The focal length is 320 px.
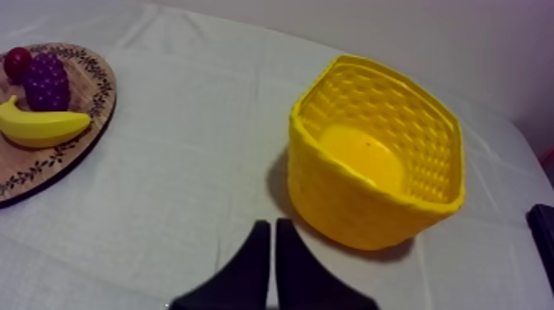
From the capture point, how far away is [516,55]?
23.60 inches

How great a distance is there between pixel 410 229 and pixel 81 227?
11.79 inches

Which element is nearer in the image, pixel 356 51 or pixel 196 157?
pixel 196 157

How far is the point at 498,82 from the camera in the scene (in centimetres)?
65.1

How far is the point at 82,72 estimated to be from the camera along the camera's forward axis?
366 mm

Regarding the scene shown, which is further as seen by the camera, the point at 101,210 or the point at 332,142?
the point at 332,142

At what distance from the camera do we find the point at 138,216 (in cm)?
27.2

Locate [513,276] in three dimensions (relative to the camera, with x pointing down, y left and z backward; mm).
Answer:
(169, -320, -346)

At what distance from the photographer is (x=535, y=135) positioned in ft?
2.445

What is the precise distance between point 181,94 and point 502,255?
1.647ft

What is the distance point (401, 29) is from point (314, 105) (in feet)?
1.242

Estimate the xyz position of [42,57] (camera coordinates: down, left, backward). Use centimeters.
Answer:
(-12.5, 30.6, -30.4)

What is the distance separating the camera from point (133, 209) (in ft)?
0.904

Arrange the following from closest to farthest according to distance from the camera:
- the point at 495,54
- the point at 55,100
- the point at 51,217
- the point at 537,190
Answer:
1. the point at 51,217
2. the point at 55,100
3. the point at 537,190
4. the point at 495,54

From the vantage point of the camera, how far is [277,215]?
1.049ft

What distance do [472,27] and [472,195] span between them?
1.263 ft

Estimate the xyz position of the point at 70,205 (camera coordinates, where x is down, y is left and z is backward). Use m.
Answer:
(0.047, 0.205, -0.253)

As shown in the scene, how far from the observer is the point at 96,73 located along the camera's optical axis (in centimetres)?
36.9

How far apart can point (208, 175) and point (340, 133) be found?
0.640ft

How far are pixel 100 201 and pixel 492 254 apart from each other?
0.484m

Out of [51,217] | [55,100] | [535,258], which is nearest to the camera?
[51,217]

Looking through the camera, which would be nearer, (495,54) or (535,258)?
(535,258)

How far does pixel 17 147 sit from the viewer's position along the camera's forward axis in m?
0.265
